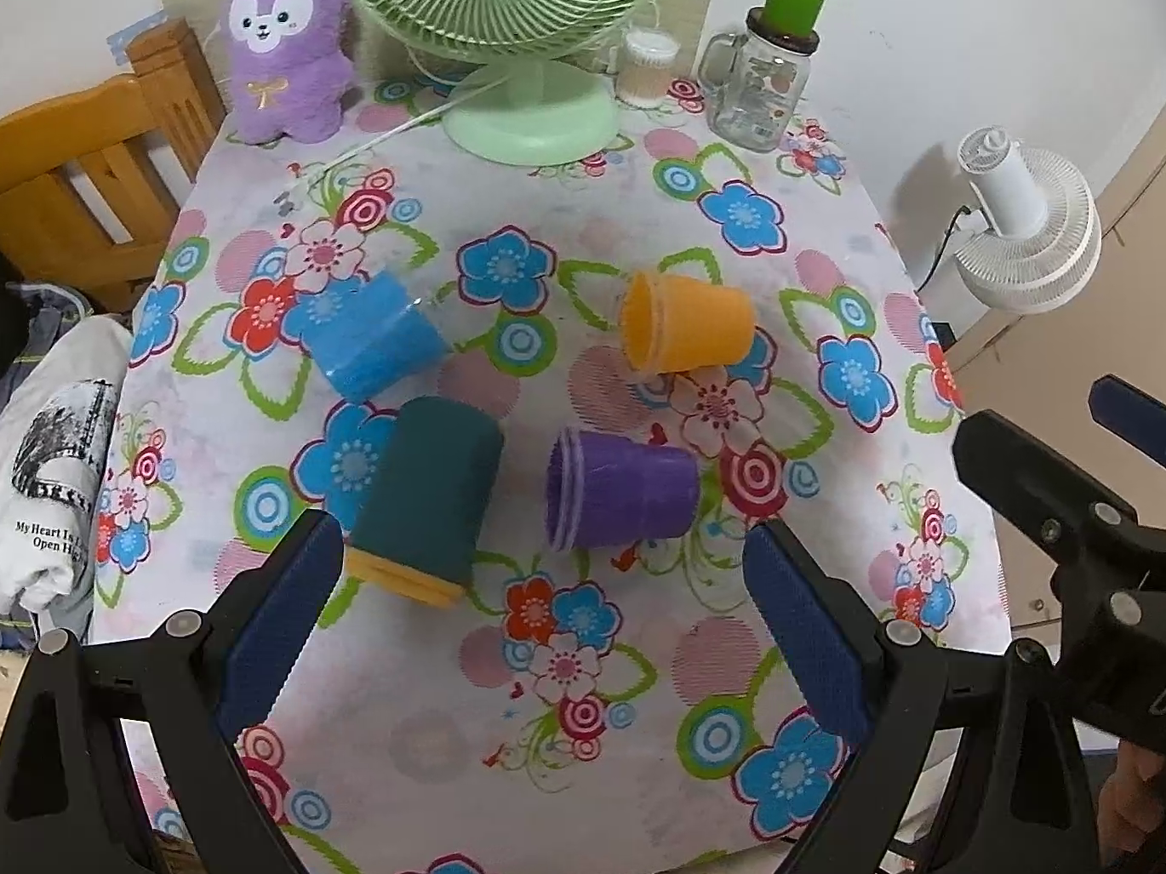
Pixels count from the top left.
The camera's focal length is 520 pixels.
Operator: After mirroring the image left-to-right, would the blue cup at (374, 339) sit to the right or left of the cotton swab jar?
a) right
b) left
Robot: a) right
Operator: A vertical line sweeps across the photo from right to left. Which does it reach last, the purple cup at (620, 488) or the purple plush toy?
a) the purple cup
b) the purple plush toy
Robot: b) the purple plush toy
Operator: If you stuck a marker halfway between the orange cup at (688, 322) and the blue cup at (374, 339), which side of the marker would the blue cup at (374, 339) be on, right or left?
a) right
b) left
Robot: b) left
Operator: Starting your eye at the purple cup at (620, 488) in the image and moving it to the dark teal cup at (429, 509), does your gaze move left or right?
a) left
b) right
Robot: a) left
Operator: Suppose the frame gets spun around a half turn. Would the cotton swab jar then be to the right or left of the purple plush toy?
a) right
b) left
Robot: b) left
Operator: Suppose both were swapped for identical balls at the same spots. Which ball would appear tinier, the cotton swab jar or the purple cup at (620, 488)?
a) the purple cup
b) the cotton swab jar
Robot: b) the cotton swab jar
